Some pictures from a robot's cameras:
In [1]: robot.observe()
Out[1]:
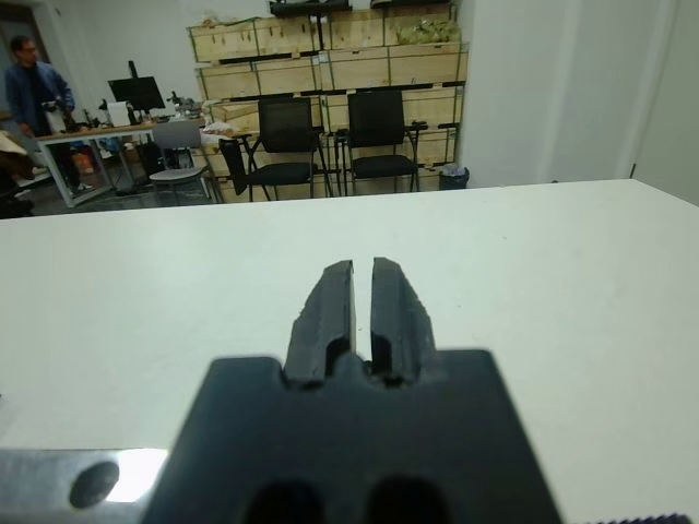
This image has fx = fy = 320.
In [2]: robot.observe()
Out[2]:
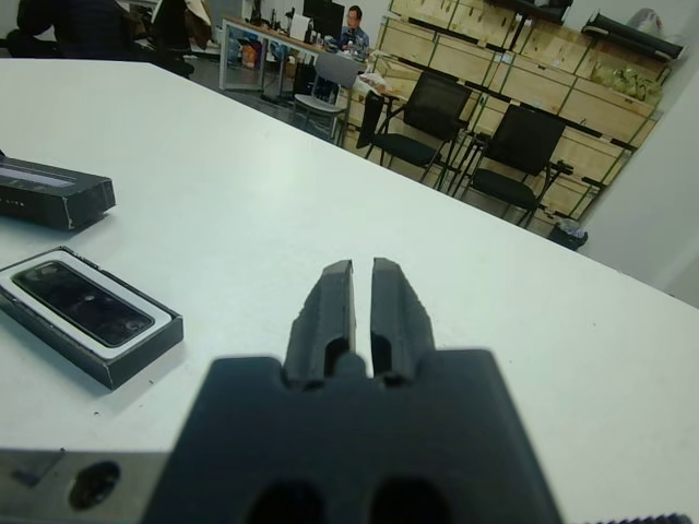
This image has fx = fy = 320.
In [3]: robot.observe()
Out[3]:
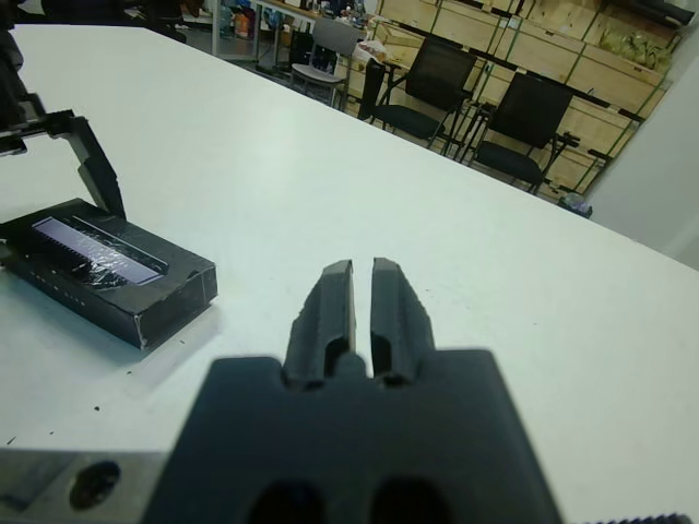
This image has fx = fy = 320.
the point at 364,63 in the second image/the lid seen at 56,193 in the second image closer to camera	the lid seen at 56,193 in the second image
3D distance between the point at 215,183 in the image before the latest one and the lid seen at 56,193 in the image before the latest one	0.2 m
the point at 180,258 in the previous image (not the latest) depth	0.3 m
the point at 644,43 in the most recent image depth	2.5 m
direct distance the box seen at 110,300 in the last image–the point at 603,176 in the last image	3.5 m
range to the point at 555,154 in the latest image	2.6 m
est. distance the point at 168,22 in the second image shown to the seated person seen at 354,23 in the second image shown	2.1 m
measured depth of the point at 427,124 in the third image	2.7 m
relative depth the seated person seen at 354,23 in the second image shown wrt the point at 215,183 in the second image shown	3.3 m
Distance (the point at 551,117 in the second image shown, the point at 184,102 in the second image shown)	3.1 m
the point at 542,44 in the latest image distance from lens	2.6 m
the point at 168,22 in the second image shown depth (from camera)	2.6 m
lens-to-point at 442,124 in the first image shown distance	3.1 m
